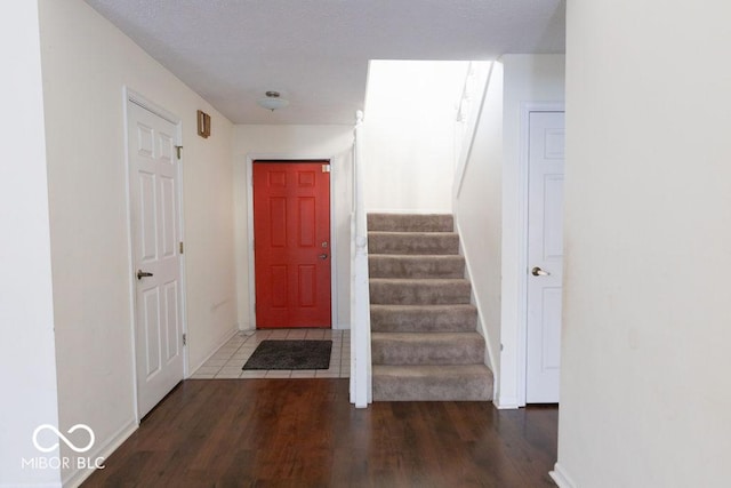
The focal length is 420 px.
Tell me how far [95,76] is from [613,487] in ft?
9.69

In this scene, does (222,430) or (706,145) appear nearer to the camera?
(706,145)

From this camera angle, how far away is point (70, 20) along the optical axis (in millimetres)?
1932

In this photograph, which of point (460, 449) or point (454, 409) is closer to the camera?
point (460, 449)

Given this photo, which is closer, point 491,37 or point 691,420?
point 691,420

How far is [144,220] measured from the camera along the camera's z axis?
103 inches

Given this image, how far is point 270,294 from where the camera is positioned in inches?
187

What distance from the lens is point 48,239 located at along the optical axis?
1.78 m

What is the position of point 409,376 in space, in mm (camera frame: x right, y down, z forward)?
(303, 914, 2873)

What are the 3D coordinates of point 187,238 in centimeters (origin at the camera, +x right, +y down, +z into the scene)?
(-142, -5, 333)

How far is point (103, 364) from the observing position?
7.07 ft

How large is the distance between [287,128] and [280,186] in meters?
0.65

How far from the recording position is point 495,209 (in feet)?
9.43

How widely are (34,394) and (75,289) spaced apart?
0.47 metres

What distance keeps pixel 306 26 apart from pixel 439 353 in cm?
232

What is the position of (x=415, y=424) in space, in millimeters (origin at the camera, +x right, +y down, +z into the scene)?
(302, 1096, 2529)

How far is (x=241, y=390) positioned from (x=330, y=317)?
183cm

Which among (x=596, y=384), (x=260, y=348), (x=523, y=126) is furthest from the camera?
(x=260, y=348)

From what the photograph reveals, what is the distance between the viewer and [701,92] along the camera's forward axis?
112 centimetres

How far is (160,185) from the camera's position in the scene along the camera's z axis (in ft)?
9.38

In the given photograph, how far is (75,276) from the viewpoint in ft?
6.39

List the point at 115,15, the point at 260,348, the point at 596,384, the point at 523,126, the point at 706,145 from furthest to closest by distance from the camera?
the point at 260,348 > the point at 523,126 > the point at 115,15 > the point at 596,384 > the point at 706,145

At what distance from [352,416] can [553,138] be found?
2211 mm
